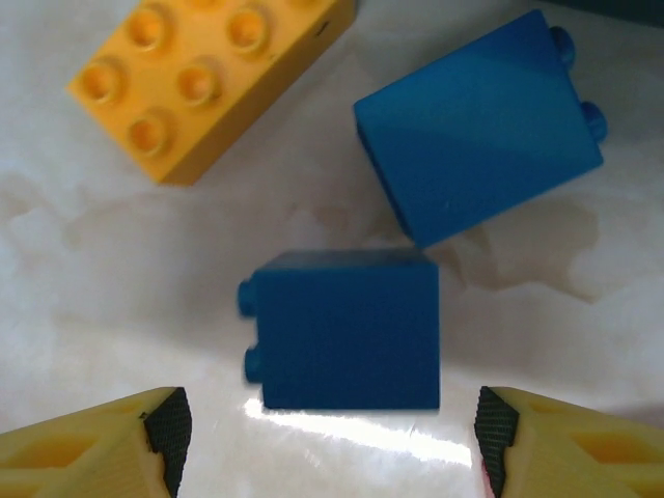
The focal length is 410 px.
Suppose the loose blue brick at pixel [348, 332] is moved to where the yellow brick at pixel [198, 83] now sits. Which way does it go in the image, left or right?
left

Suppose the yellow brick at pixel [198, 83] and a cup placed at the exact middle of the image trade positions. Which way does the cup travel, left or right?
left

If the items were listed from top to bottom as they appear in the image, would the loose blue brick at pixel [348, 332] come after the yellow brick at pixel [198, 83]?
yes

